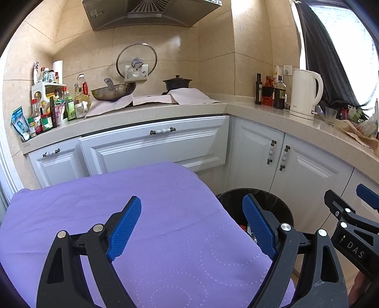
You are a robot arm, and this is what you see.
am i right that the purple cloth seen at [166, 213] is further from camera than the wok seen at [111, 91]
No
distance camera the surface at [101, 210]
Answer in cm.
29 centimeters.
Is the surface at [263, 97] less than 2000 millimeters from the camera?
Yes
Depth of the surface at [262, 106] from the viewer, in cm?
Its depth is about 81 centimeters.
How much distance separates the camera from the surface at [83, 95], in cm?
63 centimeters.
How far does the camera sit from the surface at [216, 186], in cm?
The depth is 103 centimeters.
